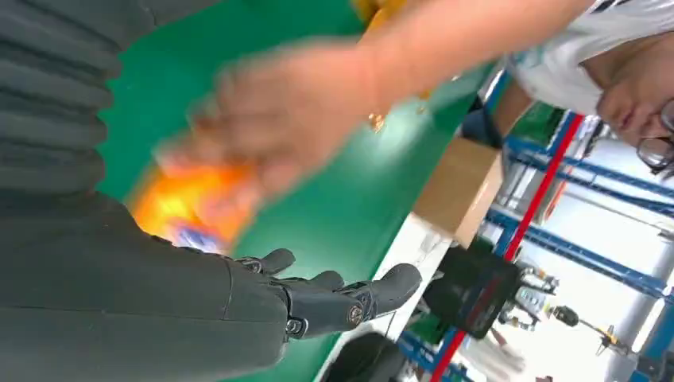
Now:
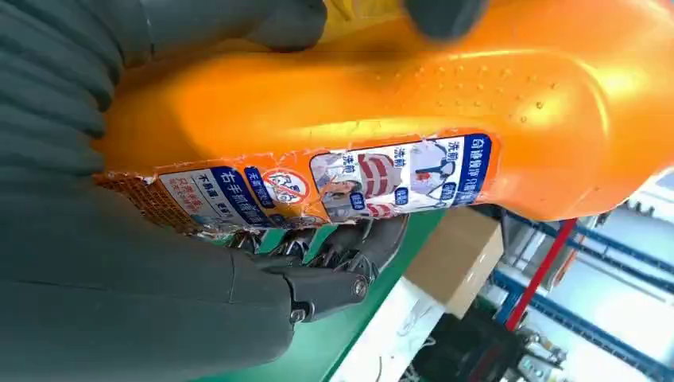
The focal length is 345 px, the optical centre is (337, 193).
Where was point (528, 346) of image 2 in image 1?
[524, 278]
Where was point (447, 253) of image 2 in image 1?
[452, 185]
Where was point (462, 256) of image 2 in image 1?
[466, 186]
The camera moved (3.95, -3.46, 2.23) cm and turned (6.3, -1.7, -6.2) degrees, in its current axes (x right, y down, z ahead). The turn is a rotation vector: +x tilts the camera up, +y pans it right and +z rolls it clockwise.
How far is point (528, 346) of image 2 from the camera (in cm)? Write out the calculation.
In image 1: (524, 278)
Lens distortion: small
Corrected for the turn = (524, 278) rotated by (-6.3, 1.7, 6.2) degrees = (532, 343)
Disparity in x = 532 - 528 = 4 px, too small to triangulate
Estimated depth ≈ 377.2 cm
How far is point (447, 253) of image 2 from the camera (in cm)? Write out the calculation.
In image 1: (452, 185)
Lens distortion: small
Corrected for the turn = (452, 185) rotated by (-6.3, 1.7, 6.2) degrees = (462, 236)
Disparity in y = 236 - 253 = -17 px
Pixels from centre = 236 - 193 = 43 px
Depth = (focal length × move down - pixels from centre × move ahead) / disparity = (345 × (-3.46) - 43 × 2.23) / (-17) = (-1193.7 - 95.89) / (-17) = -1289.59 / (-17) = 75.9 cm
